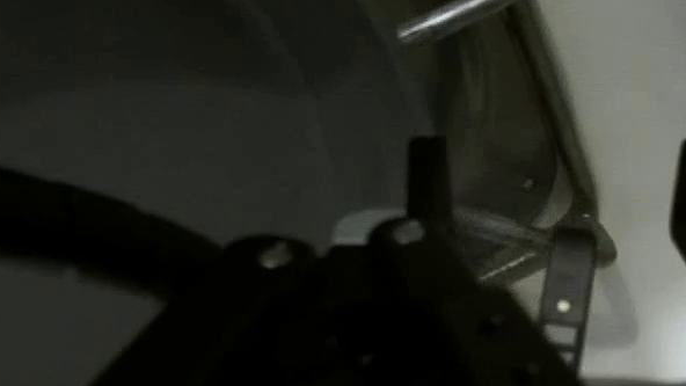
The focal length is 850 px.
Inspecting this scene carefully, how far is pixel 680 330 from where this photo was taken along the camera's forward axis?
12.79 inches

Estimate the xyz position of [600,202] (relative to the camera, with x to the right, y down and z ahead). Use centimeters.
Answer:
(9.4, 0.3, 30.4)

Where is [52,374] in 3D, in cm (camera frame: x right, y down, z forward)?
(-7.0, 4.4, 21.6)

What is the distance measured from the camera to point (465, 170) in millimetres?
303

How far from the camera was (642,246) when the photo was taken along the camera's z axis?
0.31 m

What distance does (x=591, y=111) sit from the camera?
0.948 feet

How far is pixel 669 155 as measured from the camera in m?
0.30

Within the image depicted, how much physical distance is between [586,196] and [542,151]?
23 millimetres

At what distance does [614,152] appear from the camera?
0.970 feet

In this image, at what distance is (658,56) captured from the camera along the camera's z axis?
28.1 cm

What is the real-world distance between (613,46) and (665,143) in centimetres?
4.2

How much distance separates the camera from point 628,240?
31.0 cm

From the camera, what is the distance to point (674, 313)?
1.057 feet

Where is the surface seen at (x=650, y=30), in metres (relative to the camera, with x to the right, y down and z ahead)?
(0.104, -0.055, 0.277)
